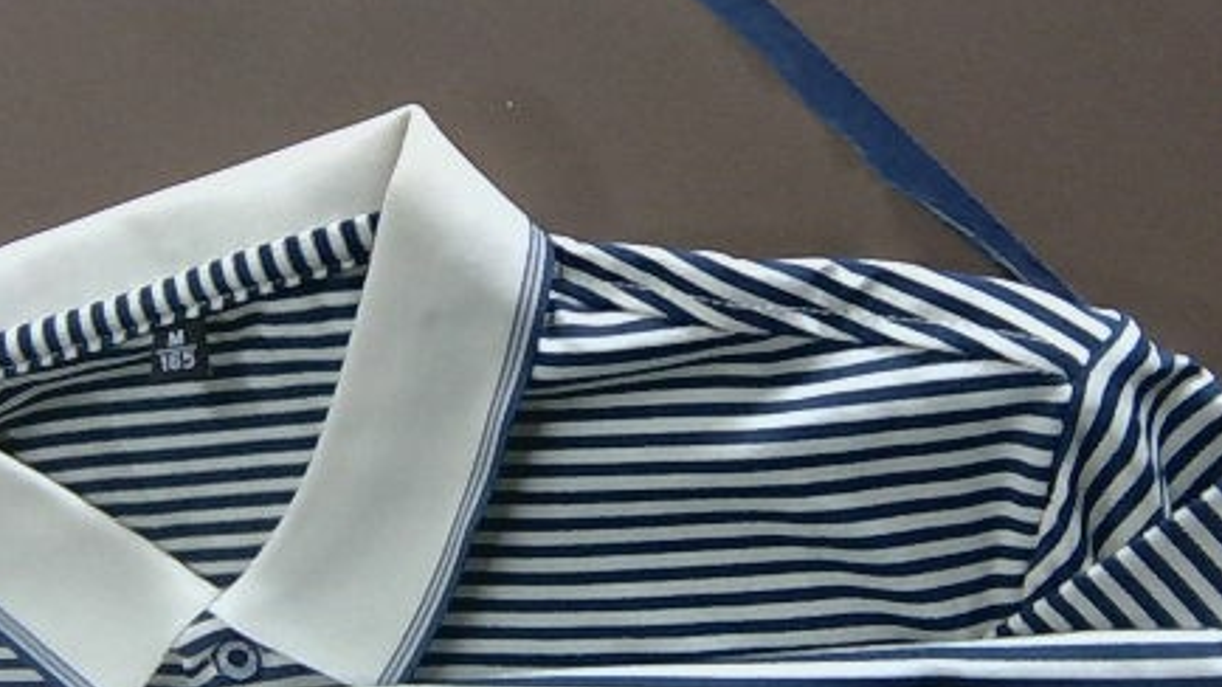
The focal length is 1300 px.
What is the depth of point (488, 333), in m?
0.278
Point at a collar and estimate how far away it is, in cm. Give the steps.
Position in the image: (347, 587)
Edges: (136, 200), (292, 658)
Apparent size = √((292 - 136)² + (658 - 200)²) = 484 px
Real size ≈ 11.2 cm
Distance = focal length × real size / apparent size = 1300 × 11.2 / 484 = 30.1 cm
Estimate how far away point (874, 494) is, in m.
0.265
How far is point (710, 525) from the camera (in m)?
0.276
